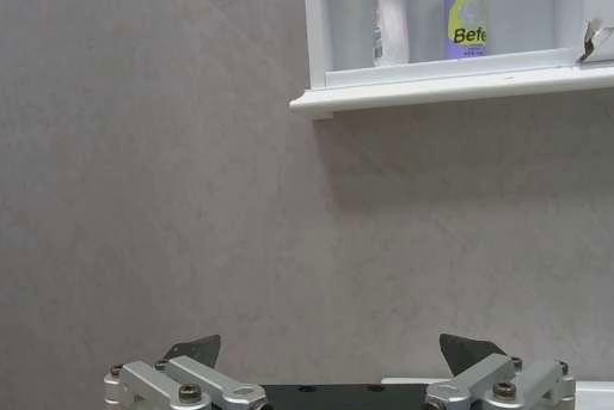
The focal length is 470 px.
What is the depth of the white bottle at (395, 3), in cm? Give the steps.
True size ≈ 3.6 cm
Edges: (376, 4), (407, 3)
Size in the image = sqrt((407 - 376)^2 + (4 - 3)^2) = 31 px
Distance from the camera = focal length * true size / size in the image = 470 * 3.6 / 31 = 54.6 cm
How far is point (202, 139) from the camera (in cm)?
67.7
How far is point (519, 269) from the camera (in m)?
0.621
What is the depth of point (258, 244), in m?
0.686
